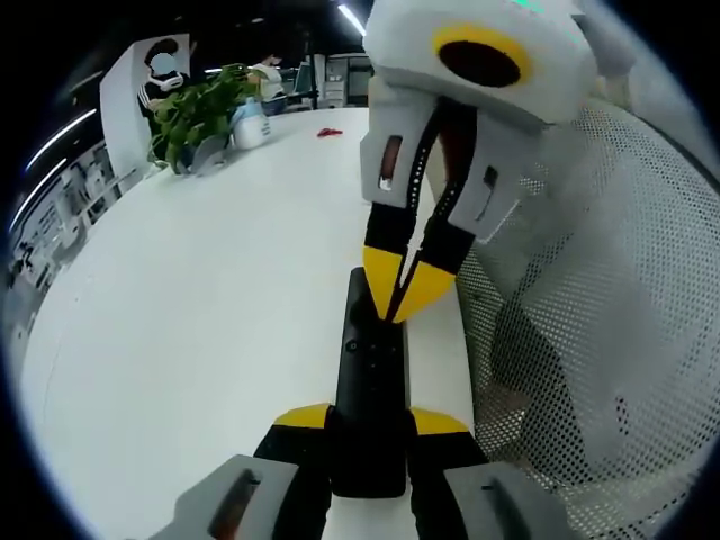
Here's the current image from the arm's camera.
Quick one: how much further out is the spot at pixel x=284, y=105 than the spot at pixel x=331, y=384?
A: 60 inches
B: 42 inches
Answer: B
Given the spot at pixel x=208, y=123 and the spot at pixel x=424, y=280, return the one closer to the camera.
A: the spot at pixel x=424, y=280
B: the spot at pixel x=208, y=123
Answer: A
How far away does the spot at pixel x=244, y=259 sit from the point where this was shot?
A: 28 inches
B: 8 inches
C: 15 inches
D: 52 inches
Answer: B
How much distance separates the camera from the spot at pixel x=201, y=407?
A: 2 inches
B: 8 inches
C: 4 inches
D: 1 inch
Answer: C
